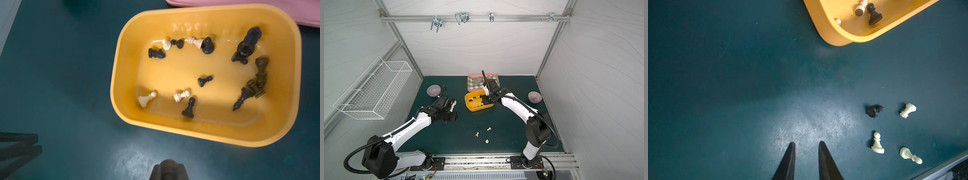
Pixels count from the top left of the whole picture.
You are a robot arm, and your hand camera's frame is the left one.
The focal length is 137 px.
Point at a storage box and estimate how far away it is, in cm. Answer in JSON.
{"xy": [123, 70], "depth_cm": 21.6}
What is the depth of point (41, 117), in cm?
30.6
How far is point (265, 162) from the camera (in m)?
0.20
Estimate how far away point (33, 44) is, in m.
0.33
